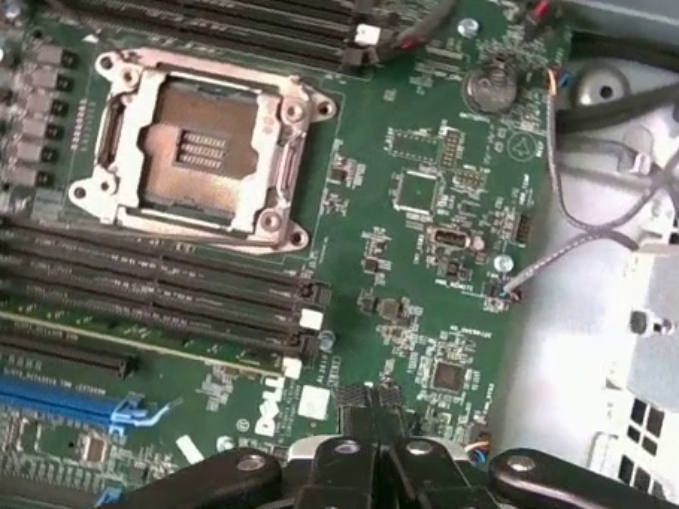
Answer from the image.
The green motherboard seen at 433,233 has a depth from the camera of 24.8 centimetres.
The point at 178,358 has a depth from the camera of 25.6 centimetres.
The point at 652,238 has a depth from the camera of 26.4 centimetres.
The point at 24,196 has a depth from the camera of 25.2 centimetres.
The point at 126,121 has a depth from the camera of 24.4 centimetres.
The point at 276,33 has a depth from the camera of 24.4 centimetres.
